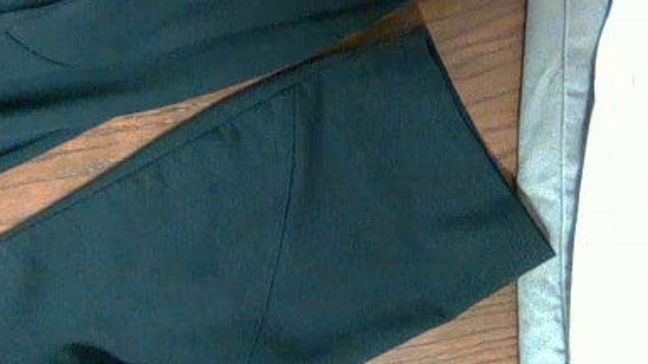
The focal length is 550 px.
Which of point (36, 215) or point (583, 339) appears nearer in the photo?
point (583, 339)

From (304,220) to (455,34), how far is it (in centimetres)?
10.9

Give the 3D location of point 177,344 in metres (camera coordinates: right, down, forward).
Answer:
(-0.069, 0.077, 0.247)

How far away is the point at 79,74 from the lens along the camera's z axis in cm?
25.2

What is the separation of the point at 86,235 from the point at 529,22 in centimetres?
22.5

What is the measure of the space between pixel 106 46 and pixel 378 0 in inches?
5.02

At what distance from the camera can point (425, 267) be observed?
24.9 cm

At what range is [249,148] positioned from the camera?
0.829 feet

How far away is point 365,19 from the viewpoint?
257 millimetres

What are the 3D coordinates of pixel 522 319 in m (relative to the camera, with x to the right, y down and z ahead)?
(0.089, 0.062, 0.245)

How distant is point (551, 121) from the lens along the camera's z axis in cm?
24.7

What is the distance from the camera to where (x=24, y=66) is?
0.830 ft

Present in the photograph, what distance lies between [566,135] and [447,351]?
0.359 ft

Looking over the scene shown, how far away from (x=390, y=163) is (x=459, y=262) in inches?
2.15

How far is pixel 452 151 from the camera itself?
254mm

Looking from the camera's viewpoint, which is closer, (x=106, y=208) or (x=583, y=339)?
(x=583, y=339)

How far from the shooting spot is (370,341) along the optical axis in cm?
24.8

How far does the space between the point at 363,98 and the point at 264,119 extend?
0.046 metres

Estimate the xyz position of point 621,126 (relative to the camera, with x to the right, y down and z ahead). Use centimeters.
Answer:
(12.6, -2.3, 24.2)

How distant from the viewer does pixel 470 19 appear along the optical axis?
0.259 meters
